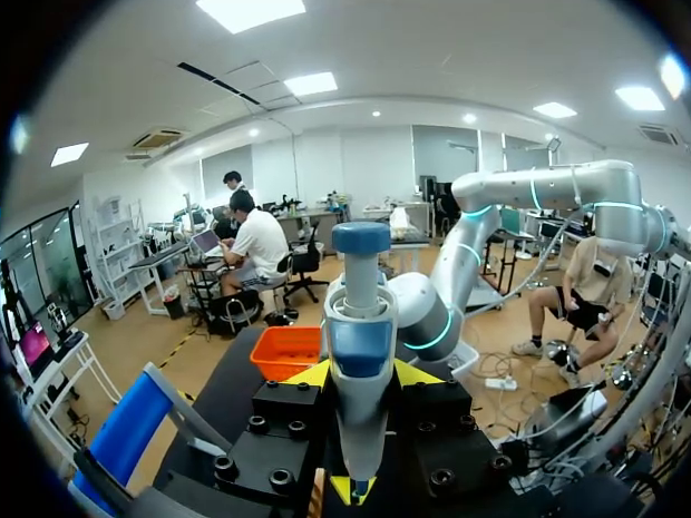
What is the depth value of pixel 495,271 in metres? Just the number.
2.82
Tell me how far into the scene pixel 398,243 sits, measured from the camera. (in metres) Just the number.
1.75
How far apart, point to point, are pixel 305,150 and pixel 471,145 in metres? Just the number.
3.84
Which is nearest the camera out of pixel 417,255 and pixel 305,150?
pixel 417,255
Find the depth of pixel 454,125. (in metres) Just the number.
4.20
